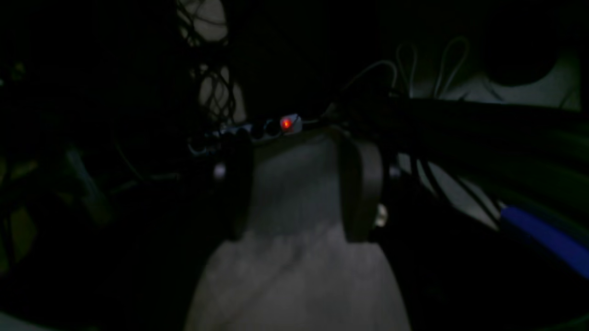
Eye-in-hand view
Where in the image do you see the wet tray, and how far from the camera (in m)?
I don't see the wet tray anywhere in the frame.
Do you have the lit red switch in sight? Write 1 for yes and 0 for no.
1
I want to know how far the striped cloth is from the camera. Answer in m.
I can't tell, because I don't see any striped cloth.
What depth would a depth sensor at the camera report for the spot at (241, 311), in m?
About 0.895 meters
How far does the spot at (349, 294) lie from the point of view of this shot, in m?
About 0.863 meters
